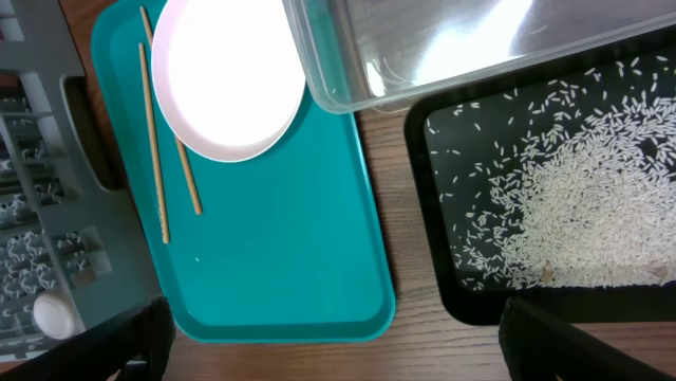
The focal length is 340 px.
Test item: indicate whether the chopstick at x=193, y=189 is located left or right of the gripper.
Answer:
left
Is the teal tray at x=270, y=264 less than 20 inches from where the fingers end?
Answer:
yes
How far ahead along the tool axis is the chopstick at x=193, y=189 from the TCP? Report lengths in inches.
Answer:
11.5 inches
am i left of the black tray at x=637, y=303
Answer:
yes
How far is it, along the gripper's heading, from the fingertips to the black tray at x=637, y=303? Report lengths in inches.
Answer:
5.0 inches
